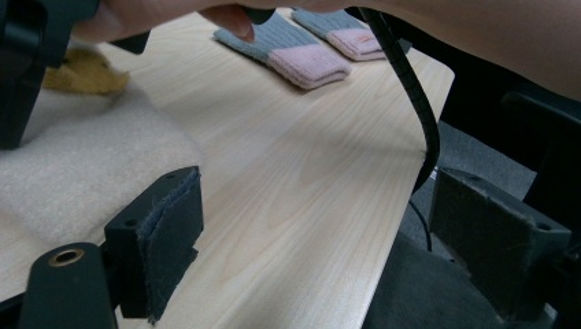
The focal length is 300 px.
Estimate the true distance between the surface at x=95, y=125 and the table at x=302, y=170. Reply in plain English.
I'd say 136 mm.
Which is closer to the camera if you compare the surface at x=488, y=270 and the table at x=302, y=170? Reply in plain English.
Should be the surface at x=488, y=270.
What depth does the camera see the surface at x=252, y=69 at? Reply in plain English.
Depth: 280 mm.
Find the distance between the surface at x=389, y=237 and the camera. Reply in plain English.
That's 189 mm.
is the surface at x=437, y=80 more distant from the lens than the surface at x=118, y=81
Yep
